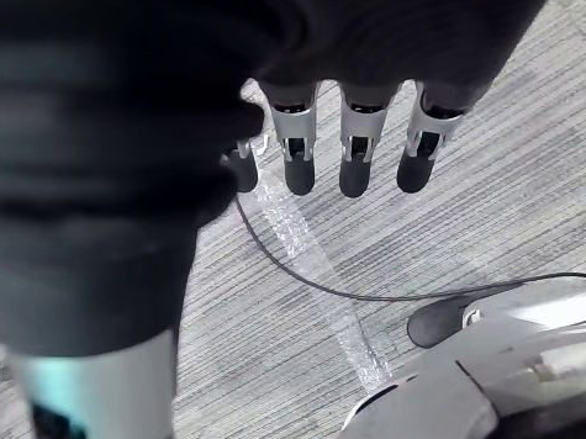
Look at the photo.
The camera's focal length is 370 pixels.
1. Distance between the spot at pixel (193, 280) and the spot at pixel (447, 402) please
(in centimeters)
56.1 centimeters
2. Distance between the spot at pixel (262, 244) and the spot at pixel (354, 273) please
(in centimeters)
16.0 centimeters
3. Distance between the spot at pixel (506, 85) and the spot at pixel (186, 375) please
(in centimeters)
67.4 centimeters
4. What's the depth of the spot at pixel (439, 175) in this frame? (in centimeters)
55.3 centimeters
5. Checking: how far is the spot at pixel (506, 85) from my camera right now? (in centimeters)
54.4 centimeters
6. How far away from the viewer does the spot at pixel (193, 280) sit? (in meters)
0.645 meters
